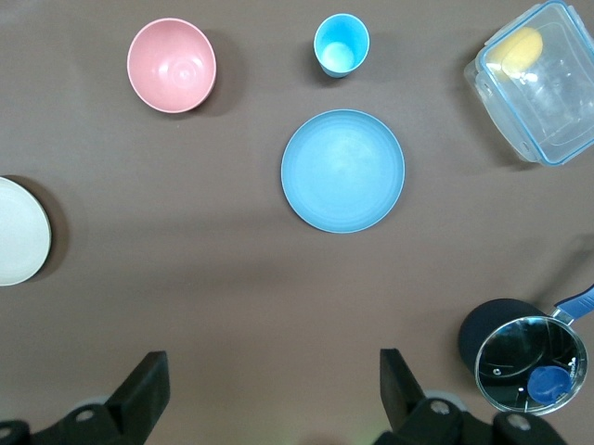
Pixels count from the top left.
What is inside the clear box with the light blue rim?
There is a yellow object inside the clear box.
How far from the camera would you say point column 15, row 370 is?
Approx. 68.7cm.
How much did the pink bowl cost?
I can't tell the price of the pink bowl from a photo.
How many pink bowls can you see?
There is one pink bowl.
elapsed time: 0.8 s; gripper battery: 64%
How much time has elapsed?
0.8 s
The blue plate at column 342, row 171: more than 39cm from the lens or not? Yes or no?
Yes.
